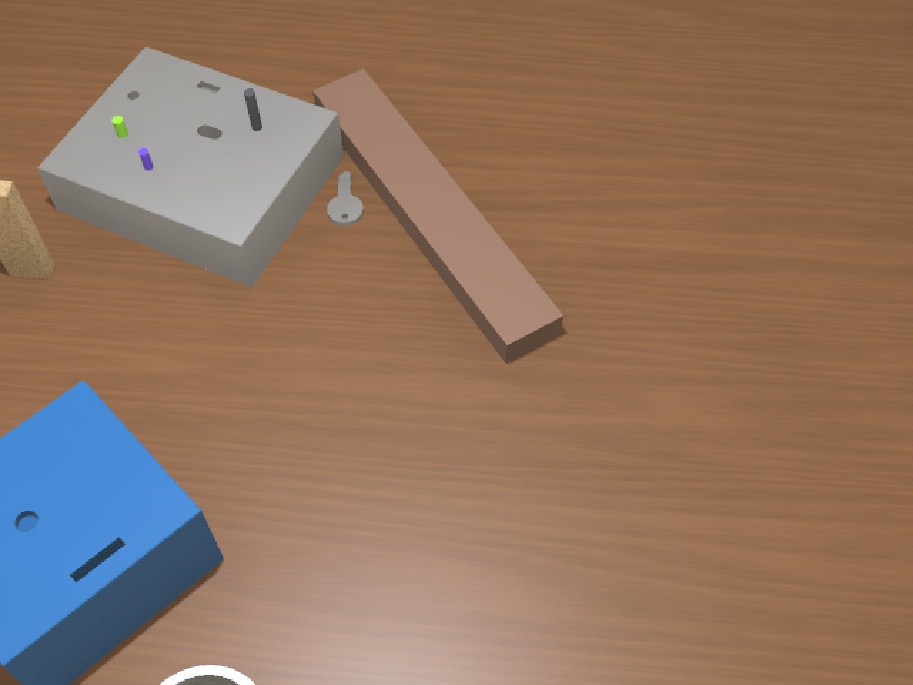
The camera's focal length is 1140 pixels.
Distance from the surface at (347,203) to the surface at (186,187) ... 0.092 m
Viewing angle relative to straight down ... 33°
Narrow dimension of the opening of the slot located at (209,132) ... 0.008 m
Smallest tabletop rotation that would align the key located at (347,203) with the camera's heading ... 8°
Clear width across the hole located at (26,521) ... 0.010 m
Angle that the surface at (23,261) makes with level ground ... 90°
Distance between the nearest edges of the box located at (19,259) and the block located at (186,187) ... 0.033 m
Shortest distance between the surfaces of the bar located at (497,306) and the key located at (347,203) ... 0.007 m
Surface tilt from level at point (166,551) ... 90°
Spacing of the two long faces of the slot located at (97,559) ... 0.005 m
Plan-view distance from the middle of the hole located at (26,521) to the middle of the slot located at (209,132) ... 0.249 m
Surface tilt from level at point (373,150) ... 0°
